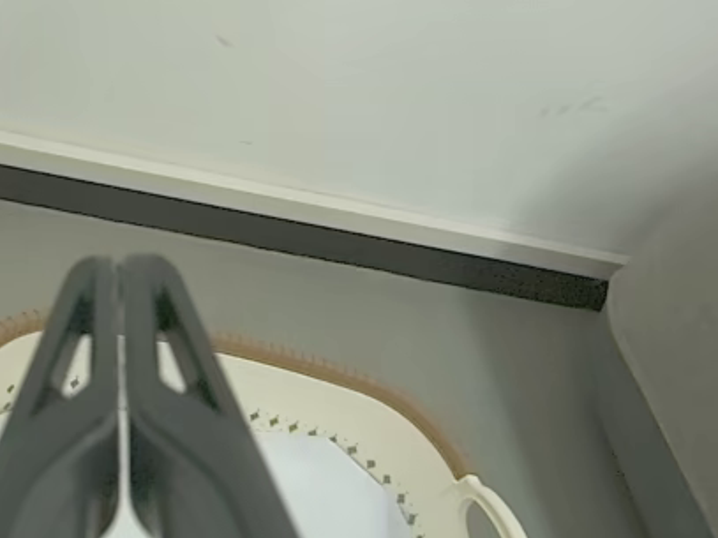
[request] From this vantage point, how far off is point 501,117 (centimetres)? Just the number.
[reply] 77.7
[request] please estimate depth for point 501,256
Measure in centimetres. Just the number.
[reply] 88.7
[request] Does point 426,103 fall at a range of less than 30 cm from the camera?
[reply] No
[request] How distant is point 329,171 from point 590,138 (centimetres)? Just the number.
[reply] 22.0
[request] Please determine how far apart point 501,117 and point 600,101 are. Measure in centimetres. Just the number.
[reply] 7.8
